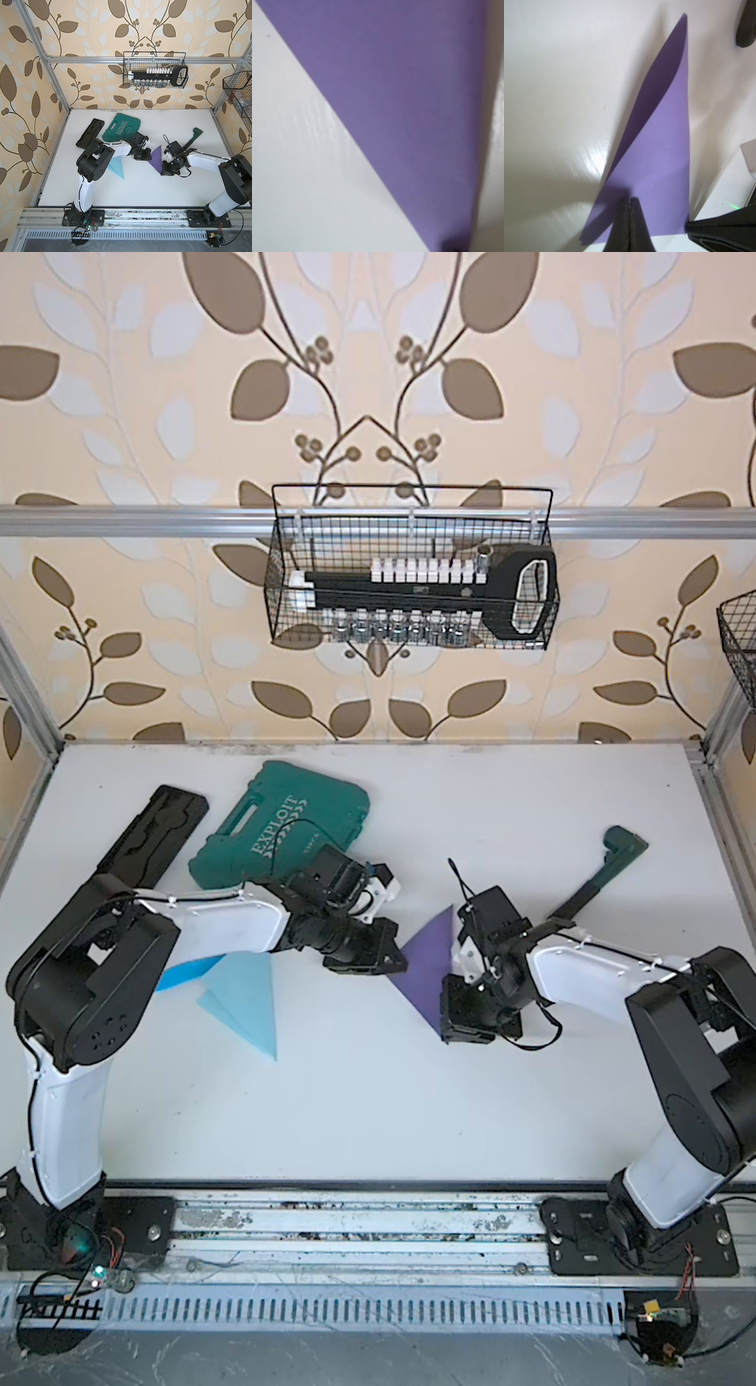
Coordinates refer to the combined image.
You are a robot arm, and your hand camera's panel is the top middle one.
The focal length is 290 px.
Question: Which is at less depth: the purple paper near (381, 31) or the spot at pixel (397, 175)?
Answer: purple paper near (381, 31)

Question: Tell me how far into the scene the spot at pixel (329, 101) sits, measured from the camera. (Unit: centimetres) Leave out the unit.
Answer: 9.6

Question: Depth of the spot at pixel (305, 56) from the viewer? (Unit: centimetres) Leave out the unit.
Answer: 9.1

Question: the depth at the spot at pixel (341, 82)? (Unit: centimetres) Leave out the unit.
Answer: 8.7

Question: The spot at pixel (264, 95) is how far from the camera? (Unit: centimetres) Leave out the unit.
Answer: 11.6

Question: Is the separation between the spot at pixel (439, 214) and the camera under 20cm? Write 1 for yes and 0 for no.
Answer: 1

